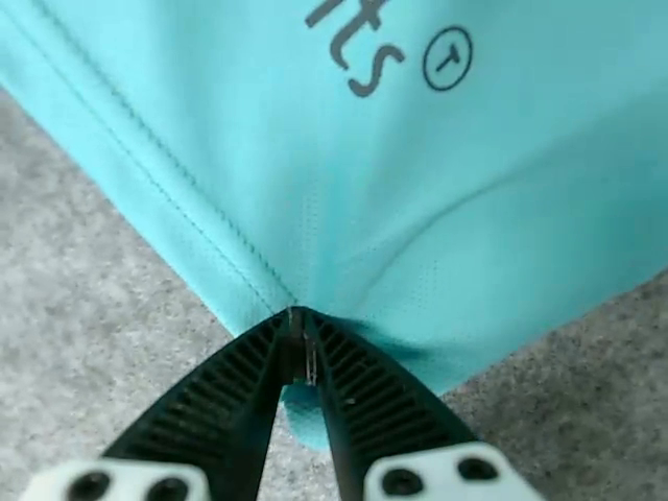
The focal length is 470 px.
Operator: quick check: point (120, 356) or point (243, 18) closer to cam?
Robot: point (243, 18)
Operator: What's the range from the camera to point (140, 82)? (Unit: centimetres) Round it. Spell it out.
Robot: eleven centimetres
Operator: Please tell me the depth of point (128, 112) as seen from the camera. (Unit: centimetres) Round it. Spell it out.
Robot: eleven centimetres
